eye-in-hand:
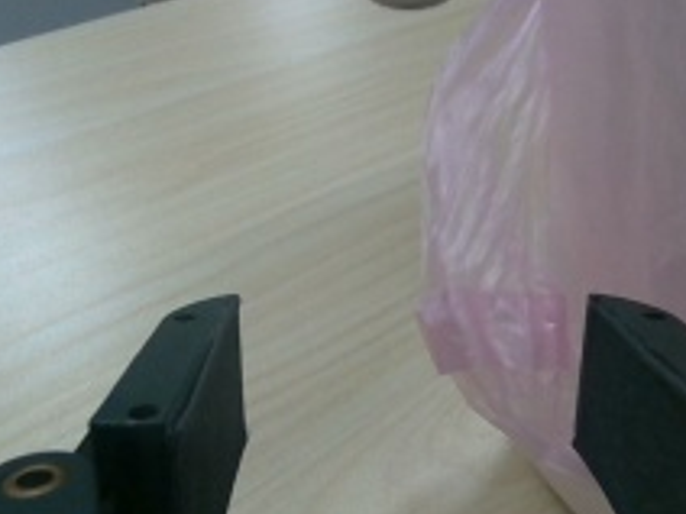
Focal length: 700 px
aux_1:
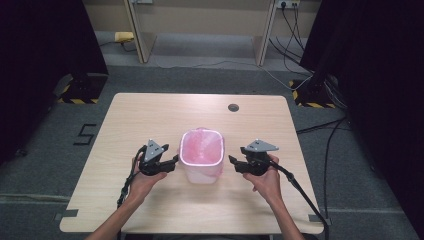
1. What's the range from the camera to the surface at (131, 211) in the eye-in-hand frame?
27.3 cm
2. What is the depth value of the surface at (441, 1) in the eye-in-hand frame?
41.8 cm
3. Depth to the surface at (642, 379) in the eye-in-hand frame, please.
8.0 cm
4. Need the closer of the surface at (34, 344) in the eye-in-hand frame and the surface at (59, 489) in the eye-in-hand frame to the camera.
The surface at (59, 489) in the eye-in-hand frame
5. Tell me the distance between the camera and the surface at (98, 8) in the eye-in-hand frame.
206.2 cm
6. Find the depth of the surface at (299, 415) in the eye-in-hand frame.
19.8 cm
